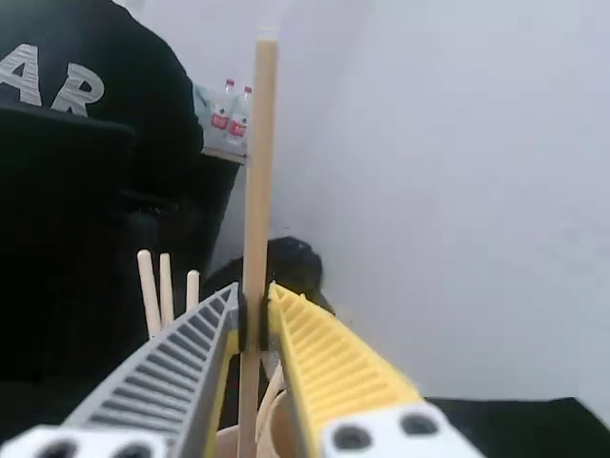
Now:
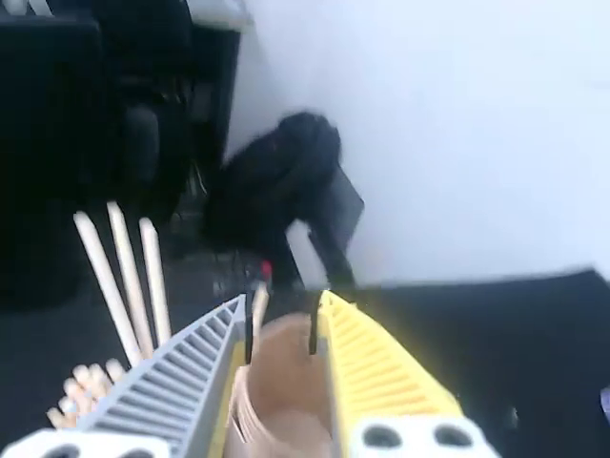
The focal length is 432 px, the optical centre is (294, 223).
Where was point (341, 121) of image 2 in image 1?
[325, 251]
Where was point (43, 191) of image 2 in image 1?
[38, 276]
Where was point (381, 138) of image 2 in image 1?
[363, 266]
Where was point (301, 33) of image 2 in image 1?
[292, 171]
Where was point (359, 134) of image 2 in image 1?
[342, 261]
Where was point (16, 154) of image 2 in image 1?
[25, 235]
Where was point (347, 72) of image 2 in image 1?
[333, 205]
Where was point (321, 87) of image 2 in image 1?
[308, 217]
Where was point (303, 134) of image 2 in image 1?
[288, 258]
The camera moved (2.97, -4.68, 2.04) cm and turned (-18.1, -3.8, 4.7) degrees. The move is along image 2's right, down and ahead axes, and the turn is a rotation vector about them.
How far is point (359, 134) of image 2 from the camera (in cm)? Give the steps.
Match in image 1: (342, 261)
Lens distortion: small
With the camera's turn undone = (342, 261) rotated by (18.1, 3.8, -4.7) degrees = (370, 117)
Disparity in y = 117 - 134 = -17 px
Pixels from centre = 117 - 223 = -106 px
Depth = (focal length * move down - pixels from centre * move ahead) / disparity = (432 * (-4.68) - (-106) * 2.04) / (-17) = (-2021.76 - (-216.24)) / (-17) = -1805.52 / (-17) = 106.2 cm
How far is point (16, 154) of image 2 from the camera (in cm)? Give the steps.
Match in image 1: (25, 235)
Lens distortion: small
With the camera's turn undone = (25, 235) rotated by (18.1, 3.8, -4.7) degrees = (51, 119)
Disparity in x = 51 - 16 = 35 px
Pixels from centre = 51 - 294 = -243 px
Depth = (focal length * move right - pixels from centre * move ahead) / disparity = (432 * 2.97 - (-243) * 2.04) / 35 = (1283.04 - (-495.72)) / 35 = 1778.76 / 35 = 50.8 cm
